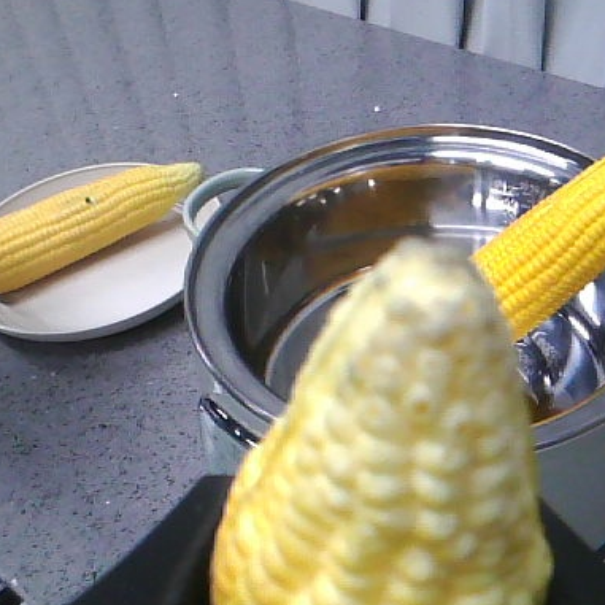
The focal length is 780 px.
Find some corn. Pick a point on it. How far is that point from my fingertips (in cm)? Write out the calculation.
Where the fingertips would meet: at (373, 536), depth ~ 12.0 cm
Corn: at (27, 243), depth ~ 55.5 cm
Forward = object depth - fingertip depth = 55.5 - 12.0 = 43.5 cm
Right of the fingertips ~ -24.4 cm
Down from the fingertips ~ -9.9 cm
Total distance = sqrt(forward**2 + right**2 + down**2) = sqrt(43.5**2 + (-24.4)**2 + (-9.9)**2) = 50.8 cm
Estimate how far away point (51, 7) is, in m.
0.95
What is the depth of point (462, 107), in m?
0.73
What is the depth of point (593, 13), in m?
0.71
